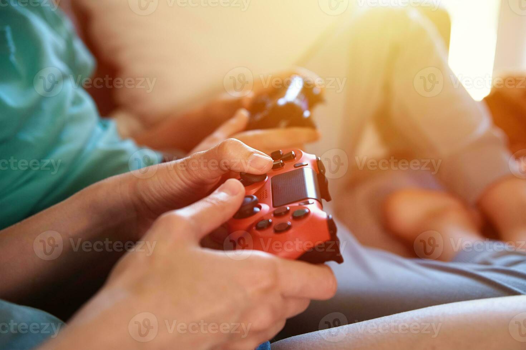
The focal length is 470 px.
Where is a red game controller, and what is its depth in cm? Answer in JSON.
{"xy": [285, 211], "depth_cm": 48.9}
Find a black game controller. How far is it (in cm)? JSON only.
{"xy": [285, 106], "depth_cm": 74.4}
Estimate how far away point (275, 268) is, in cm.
43.4
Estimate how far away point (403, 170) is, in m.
1.042
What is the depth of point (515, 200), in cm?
79.8
